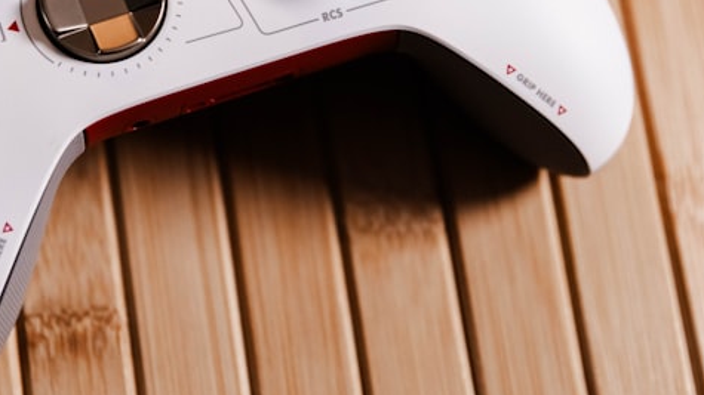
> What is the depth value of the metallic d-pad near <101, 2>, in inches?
Approximately 14.5 inches
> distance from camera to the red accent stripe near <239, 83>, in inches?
Approximately 14.7 inches
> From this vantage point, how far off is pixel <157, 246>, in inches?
Approximately 15.6 inches
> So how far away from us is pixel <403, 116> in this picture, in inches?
Approximately 16.0 inches
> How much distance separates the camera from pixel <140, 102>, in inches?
Approximately 14.4 inches
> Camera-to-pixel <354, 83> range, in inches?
Approximately 16.1 inches
